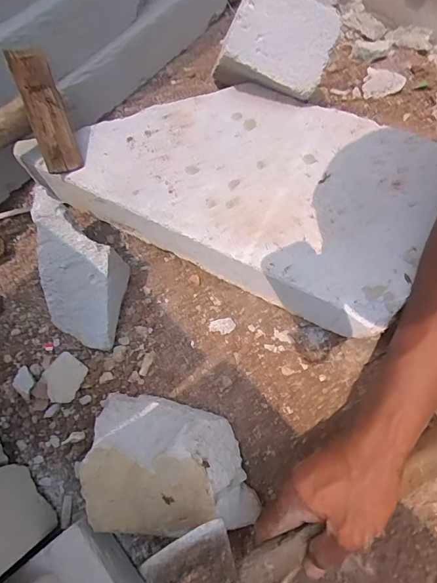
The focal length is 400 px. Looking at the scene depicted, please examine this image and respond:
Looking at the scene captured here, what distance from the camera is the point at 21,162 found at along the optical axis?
0.425 meters

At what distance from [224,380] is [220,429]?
0.203ft

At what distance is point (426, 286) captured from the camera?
12.40 inches

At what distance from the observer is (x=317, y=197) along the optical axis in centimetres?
37.1

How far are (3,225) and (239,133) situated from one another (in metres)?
0.294

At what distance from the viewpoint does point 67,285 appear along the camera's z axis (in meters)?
0.406

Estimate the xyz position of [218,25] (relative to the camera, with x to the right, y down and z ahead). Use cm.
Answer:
(0.0, -37.5, 56.2)

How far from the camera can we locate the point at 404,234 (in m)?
0.352

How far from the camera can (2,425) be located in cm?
41.1

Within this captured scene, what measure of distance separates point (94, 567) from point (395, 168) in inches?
17.07

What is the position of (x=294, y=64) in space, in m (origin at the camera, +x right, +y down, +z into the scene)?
(0.071, -0.212, 0.371)

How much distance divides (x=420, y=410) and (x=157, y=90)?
0.486 m

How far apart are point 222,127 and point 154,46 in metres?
0.180

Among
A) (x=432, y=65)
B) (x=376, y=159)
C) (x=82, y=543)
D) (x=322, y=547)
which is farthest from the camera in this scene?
(x=432, y=65)

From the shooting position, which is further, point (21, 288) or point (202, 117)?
point (21, 288)

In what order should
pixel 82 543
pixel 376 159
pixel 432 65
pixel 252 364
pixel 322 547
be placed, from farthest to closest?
pixel 432 65 > pixel 252 364 > pixel 376 159 > pixel 82 543 > pixel 322 547

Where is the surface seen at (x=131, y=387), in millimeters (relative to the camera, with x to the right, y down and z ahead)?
(-94, 103, 430)

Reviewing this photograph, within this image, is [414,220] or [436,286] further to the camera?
[414,220]

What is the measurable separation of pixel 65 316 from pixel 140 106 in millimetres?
292

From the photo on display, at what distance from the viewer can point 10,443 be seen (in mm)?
409

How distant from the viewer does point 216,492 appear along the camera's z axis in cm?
35.3

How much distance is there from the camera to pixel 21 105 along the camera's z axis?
0.357m

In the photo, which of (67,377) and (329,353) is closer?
(67,377)
